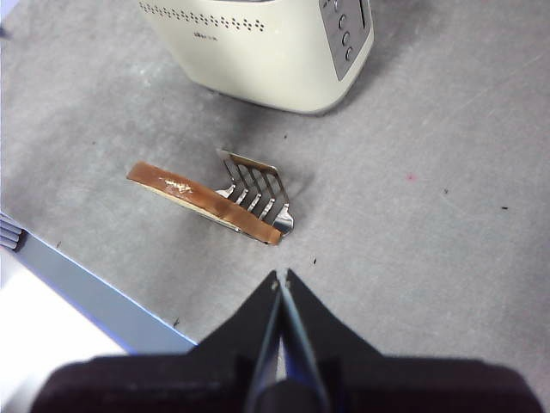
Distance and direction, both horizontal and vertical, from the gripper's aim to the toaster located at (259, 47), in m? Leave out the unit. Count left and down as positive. 0.022, -0.078
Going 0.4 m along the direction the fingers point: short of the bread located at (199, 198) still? no
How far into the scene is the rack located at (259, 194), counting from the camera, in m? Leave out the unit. 0.447
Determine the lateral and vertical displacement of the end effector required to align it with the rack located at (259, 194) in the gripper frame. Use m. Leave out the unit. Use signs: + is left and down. 0.027, 0.078
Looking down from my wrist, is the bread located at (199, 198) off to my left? yes
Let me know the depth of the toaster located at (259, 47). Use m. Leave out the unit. 0.378
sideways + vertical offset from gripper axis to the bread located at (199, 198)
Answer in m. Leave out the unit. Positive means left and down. 0.065, 0.033
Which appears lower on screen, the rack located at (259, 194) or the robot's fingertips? the robot's fingertips
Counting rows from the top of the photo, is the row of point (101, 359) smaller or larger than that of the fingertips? larger
